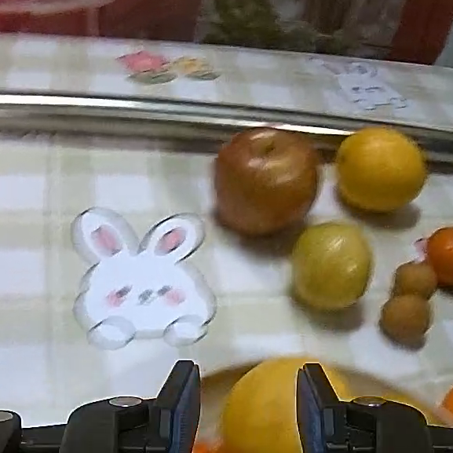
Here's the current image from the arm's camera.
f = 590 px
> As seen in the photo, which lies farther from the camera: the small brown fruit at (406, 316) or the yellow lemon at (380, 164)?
The yellow lemon, by depth.
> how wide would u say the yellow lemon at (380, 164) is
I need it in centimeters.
Just about 6.0 cm.
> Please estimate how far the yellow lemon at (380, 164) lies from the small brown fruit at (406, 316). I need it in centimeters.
Close to 10.4 cm.
